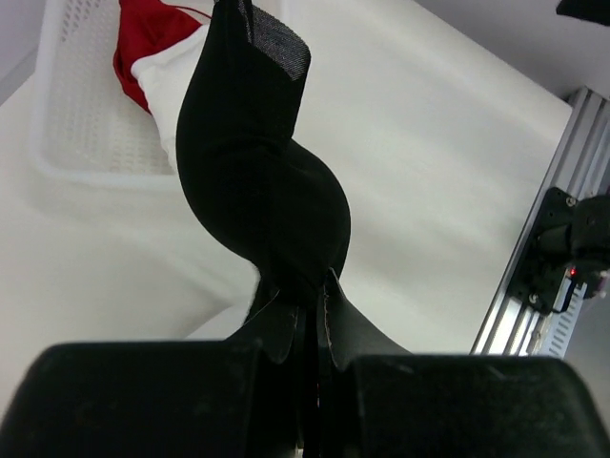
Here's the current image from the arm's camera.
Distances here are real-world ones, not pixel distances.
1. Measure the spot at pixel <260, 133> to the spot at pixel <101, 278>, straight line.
approximately 41.8 cm
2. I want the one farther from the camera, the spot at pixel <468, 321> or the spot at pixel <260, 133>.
the spot at pixel <468, 321>
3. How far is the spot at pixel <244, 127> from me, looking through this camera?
approximately 12.0 cm
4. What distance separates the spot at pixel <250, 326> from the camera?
approximately 8.8 cm
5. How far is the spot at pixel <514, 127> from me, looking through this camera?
approximately 60.7 cm
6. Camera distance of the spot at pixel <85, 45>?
approximately 44.6 cm
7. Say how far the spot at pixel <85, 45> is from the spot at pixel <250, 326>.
approximately 50.6 cm
